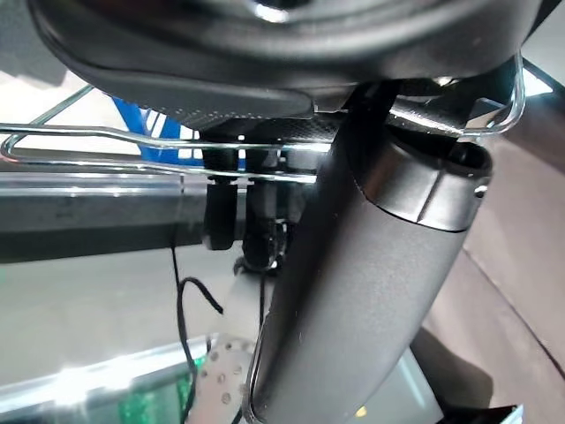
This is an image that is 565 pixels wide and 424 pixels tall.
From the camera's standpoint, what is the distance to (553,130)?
2.790 ft

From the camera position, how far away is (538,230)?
91.0cm

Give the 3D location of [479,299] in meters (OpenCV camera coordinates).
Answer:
(0.743, 0.345, 1.114)

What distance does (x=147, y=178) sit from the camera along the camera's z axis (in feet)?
2.466

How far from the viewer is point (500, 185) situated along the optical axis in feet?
3.259

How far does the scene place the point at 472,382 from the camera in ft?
3.786

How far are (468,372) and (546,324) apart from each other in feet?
1.361

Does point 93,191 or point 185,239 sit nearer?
point 93,191

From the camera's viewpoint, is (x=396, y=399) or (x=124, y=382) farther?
(x=396, y=399)

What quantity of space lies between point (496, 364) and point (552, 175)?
72.0 centimetres

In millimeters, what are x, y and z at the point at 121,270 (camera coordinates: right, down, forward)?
(-509, 182, 868)

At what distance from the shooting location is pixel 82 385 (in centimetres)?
67.7

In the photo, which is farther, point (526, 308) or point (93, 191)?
point (526, 308)

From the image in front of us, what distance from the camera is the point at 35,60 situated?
548 mm

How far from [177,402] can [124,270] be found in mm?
400

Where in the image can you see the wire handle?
(99, 132)

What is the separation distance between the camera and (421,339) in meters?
1.330

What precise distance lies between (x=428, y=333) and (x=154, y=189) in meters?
1.286
